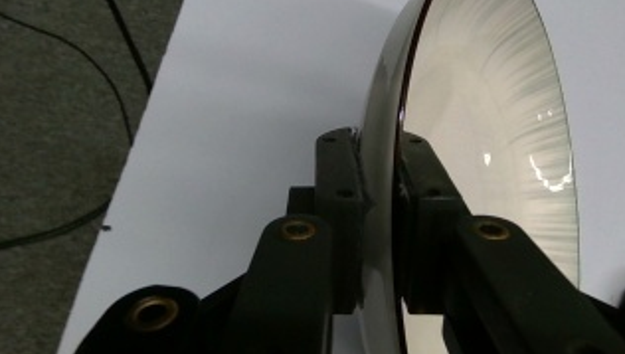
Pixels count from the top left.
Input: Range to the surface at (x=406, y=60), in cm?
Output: 9.5 centimetres
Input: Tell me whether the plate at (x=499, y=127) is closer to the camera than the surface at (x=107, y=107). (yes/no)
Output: yes
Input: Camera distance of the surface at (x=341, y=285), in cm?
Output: 8.5 centimetres
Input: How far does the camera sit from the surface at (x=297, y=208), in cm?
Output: 9.5 centimetres
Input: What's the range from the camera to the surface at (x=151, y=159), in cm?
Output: 19.1 centimetres
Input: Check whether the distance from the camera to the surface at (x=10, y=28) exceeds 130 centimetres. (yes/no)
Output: no
